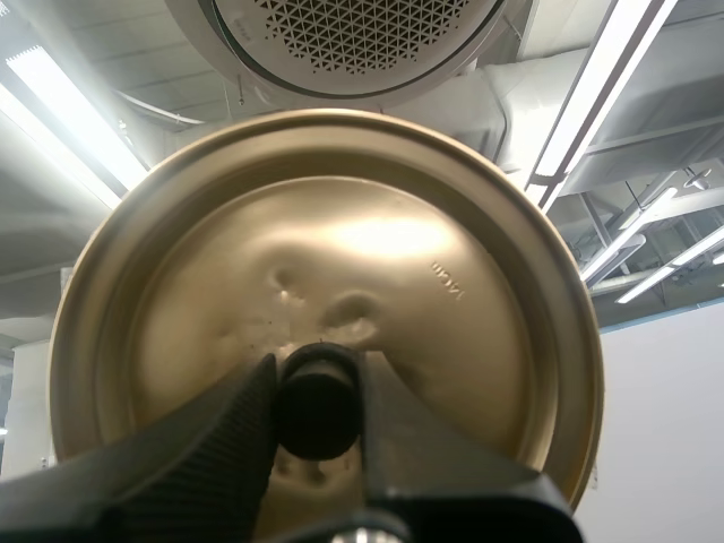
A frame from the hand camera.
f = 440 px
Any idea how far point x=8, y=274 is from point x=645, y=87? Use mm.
Looks like 4127 millimetres.
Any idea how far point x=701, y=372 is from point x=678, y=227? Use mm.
Looks like 5128 millimetres.
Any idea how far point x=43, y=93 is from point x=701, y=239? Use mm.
Looks like 5252 millimetres.
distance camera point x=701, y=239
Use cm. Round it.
The depth is 434 centimetres.
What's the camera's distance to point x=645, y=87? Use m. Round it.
It's about 2.09 metres away.
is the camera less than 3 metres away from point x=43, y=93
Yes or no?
yes
